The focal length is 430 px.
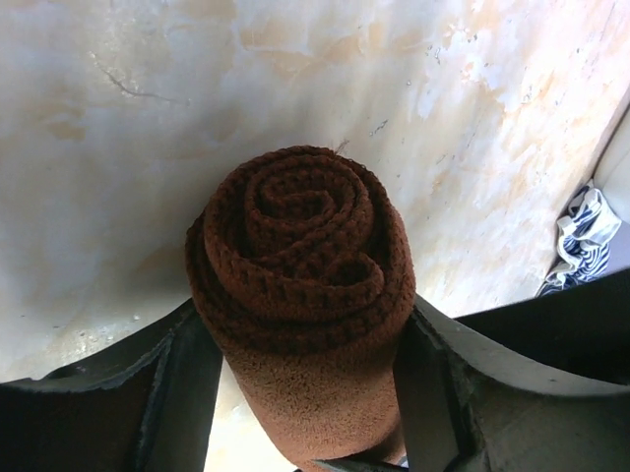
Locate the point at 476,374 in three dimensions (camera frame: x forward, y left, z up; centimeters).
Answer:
(7.3, -2.7, -2.4)

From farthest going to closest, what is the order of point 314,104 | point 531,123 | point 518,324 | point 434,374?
point 531,123 > point 518,324 > point 314,104 > point 434,374

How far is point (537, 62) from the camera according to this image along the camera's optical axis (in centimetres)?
24.7

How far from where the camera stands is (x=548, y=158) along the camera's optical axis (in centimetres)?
34.8

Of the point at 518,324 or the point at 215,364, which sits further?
the point at 518,324

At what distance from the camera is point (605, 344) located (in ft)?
0.466

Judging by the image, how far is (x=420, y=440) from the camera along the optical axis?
0.338 ft

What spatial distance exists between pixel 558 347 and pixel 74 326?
159 millimetres

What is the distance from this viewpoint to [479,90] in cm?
21.5

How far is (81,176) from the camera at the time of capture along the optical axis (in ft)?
0.327

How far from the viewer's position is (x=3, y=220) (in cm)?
9.2

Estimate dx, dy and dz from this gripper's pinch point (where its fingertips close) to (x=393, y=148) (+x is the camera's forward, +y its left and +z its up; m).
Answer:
(0.037, -0.037, 0.057)

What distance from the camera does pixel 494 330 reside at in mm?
170

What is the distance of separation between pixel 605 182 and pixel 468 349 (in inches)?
19.15

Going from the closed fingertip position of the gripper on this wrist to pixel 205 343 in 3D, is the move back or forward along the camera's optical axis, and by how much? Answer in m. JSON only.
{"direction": "back", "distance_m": 0.037}

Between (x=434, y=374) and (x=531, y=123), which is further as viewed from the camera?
(x=531, y=123)

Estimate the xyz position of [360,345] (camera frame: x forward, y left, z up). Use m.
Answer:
(0.101, -0.011, -0.026)

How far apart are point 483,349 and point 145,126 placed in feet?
0.308

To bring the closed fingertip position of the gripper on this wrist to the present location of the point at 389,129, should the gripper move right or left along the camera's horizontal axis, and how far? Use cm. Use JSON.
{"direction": "right", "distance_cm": 3.4}

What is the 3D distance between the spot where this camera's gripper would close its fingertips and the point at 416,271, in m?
0.135

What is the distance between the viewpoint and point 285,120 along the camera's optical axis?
136mm

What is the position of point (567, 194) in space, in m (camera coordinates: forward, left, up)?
(0.447, -0.263, 0.044)

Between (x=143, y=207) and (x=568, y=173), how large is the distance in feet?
1.370

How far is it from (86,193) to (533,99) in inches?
10.45

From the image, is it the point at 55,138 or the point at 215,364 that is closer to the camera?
the point at 55,138

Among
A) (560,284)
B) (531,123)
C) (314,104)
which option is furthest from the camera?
(560,284)

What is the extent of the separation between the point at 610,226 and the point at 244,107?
541 millimetres
